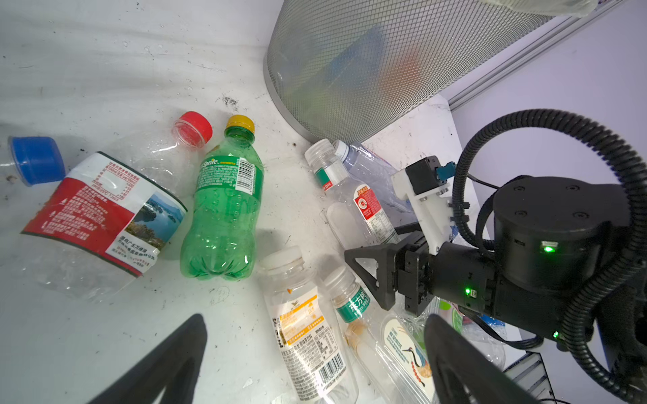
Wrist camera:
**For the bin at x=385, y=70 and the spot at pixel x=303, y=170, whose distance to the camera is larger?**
spot at pixel x=303, y=170

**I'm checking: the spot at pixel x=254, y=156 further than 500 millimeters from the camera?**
No.

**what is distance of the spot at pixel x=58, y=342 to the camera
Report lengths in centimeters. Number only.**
15.9

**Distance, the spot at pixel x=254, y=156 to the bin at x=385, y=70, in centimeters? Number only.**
15.8

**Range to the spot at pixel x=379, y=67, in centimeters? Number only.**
23.5

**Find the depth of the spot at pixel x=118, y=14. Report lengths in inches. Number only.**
9.9

